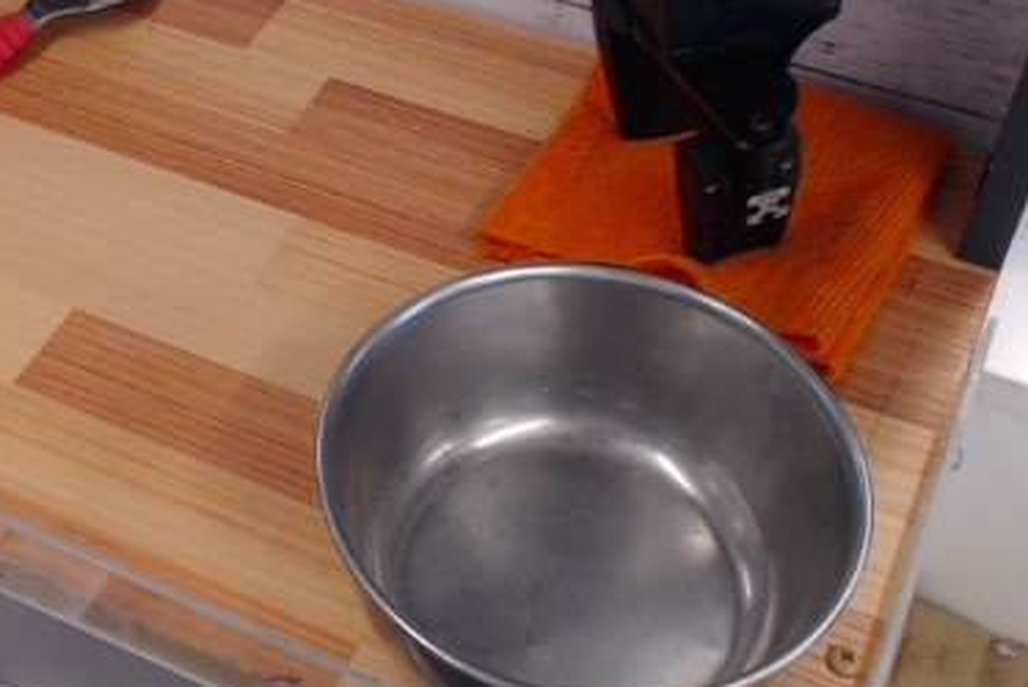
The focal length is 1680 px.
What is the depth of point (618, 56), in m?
0.484
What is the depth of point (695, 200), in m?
0.436
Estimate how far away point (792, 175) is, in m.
0.434
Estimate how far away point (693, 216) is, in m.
0.444
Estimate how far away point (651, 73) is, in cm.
49.1
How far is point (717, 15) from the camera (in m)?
0.427
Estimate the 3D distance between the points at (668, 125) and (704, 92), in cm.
8.6
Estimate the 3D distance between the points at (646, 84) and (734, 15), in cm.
6.7
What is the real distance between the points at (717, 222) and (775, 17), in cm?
5.8
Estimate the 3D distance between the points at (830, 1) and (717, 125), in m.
0.044
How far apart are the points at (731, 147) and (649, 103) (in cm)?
7.8
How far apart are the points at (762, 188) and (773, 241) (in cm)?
4.3
